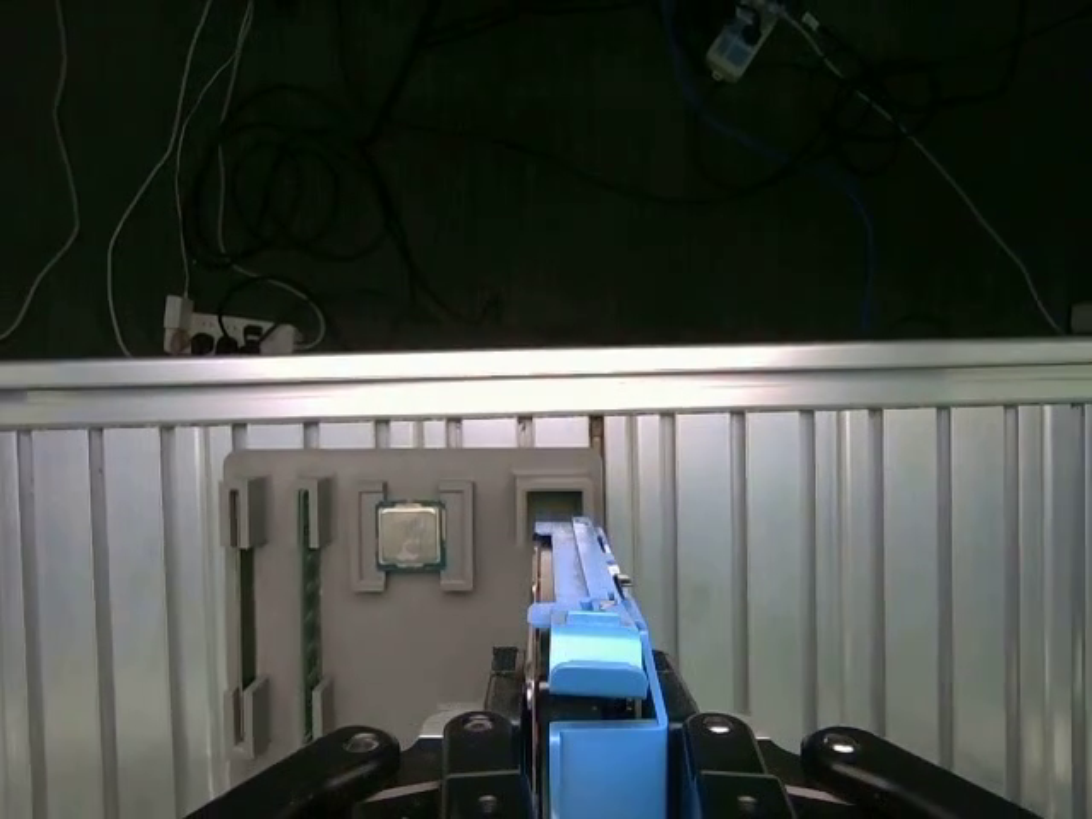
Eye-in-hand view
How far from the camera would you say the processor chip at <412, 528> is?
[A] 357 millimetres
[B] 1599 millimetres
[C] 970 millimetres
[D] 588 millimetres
A
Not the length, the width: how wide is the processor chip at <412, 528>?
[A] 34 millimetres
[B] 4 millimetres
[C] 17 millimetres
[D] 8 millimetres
A
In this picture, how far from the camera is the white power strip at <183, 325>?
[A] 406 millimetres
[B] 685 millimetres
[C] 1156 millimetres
C
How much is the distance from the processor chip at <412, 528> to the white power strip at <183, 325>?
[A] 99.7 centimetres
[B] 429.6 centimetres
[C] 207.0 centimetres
A
